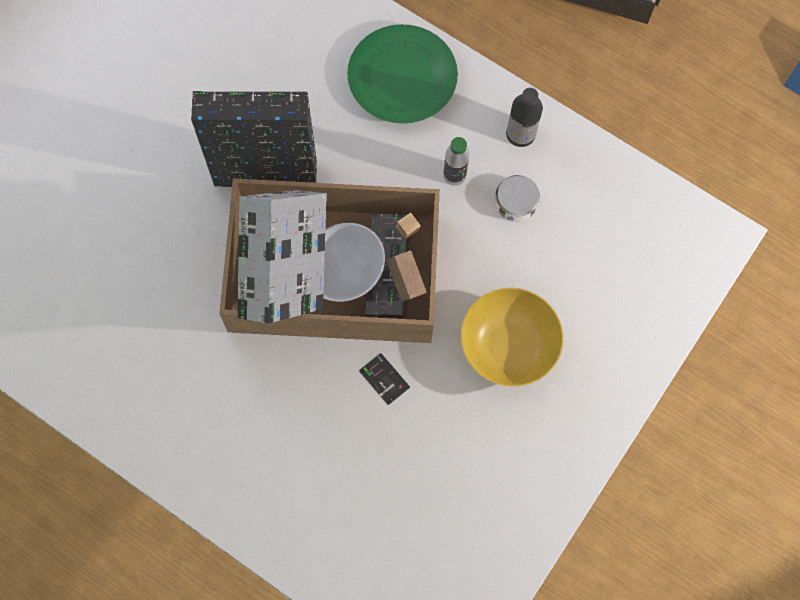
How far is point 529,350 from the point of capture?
224.3cm

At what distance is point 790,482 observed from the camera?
122.54 inches

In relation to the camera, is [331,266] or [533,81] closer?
[331,266]

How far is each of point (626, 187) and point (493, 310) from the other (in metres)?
0.371

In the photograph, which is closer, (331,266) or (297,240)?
(297,240)

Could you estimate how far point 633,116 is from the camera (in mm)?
3422

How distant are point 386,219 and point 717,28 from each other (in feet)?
5.606

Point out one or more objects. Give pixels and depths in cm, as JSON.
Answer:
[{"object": "bottle", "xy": [456, 162], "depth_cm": 224.7}]

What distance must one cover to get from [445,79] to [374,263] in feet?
1.462

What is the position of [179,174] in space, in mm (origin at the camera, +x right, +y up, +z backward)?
(-429, 244, -2347)

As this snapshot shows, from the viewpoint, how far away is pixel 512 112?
227.3 cm

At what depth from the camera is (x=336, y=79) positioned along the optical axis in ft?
7.916

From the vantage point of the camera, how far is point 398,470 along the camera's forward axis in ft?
7.145

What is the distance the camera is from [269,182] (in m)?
2.215

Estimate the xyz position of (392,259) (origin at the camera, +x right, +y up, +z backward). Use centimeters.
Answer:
(-1.3, 7.2, -215.4)

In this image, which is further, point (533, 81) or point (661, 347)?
point (533, 81)

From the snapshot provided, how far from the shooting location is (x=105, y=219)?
231.8cm

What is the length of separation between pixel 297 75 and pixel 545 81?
122.2cm
